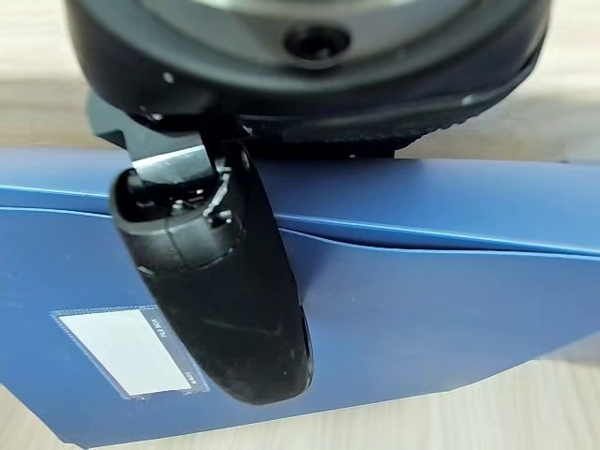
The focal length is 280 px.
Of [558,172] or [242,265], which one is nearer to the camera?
[242,265]

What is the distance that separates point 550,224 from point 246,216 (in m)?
0.096

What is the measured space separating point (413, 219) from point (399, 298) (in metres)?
0.033

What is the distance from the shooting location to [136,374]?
13.9cm

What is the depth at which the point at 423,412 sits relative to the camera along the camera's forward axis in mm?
231

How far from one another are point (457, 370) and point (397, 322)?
0.228ft

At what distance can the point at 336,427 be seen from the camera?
0.223m

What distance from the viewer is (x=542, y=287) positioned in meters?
0.098

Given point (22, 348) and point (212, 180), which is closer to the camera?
point (212, 180)

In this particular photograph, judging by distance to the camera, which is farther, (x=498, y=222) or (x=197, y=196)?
(x=498, y=222)

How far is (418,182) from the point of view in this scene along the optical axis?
0.099 meters

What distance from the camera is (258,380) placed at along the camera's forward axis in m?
0.089

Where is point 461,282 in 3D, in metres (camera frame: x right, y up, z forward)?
(0.055, -0.016, 0.097)

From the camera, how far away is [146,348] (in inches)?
5.01

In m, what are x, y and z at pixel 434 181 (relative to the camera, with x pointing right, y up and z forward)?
(0.048, 0.019, 0.101)

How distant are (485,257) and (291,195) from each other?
63 millimetres

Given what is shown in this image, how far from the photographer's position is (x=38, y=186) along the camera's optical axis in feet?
0.267

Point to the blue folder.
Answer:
(421, 309)
